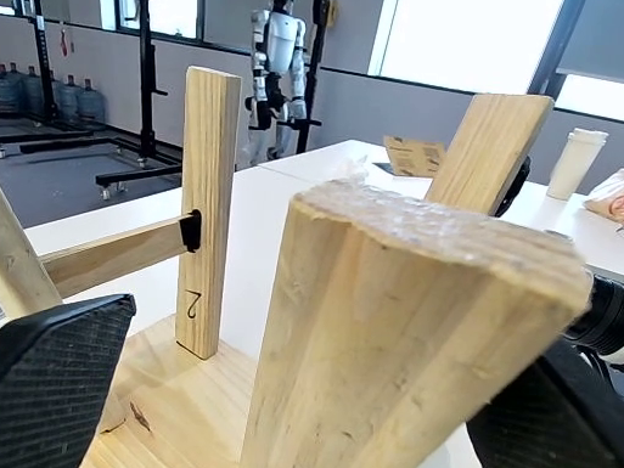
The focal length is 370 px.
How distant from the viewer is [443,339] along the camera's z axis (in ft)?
0.173

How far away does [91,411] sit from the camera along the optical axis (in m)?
0.073

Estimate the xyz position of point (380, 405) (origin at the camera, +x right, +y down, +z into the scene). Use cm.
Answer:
(1.2, 2.9, 6.1)

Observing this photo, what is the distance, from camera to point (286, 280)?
7.0cm

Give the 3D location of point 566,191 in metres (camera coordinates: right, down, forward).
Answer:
(0.707, -0.114, 1.092)

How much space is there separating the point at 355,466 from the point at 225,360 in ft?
0.865

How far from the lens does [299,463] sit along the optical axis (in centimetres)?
8.0

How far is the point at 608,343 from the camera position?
29.7 cm

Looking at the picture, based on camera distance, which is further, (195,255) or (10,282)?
(195,255)

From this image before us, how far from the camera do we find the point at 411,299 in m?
0.053

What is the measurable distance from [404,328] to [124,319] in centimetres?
7.1

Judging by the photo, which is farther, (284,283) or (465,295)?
(284,283)

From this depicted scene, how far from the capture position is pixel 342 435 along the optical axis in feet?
0.226

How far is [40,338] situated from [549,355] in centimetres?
8.7

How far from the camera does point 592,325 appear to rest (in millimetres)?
296

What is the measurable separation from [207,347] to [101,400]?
23.7 cm

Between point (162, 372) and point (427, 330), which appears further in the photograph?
point (162, 372)

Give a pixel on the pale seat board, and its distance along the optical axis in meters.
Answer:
(164, 445), 0.227 meters
